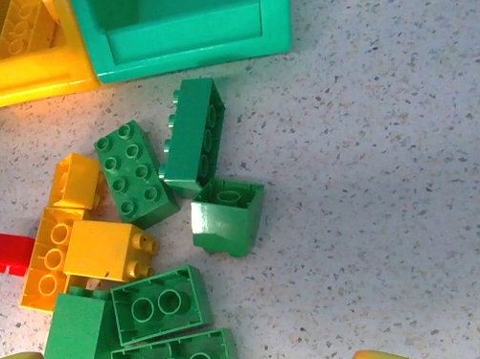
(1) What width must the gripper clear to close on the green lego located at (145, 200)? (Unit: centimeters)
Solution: approximately 3.1 cm
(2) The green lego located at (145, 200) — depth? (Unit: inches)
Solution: approximately 8.7 in
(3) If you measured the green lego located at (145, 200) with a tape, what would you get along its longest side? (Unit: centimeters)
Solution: approximately 6.6 cm
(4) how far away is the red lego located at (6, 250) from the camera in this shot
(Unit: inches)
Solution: approximately 9.0 in
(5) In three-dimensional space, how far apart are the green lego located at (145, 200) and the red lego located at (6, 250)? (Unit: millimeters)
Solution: approximately 92 mm
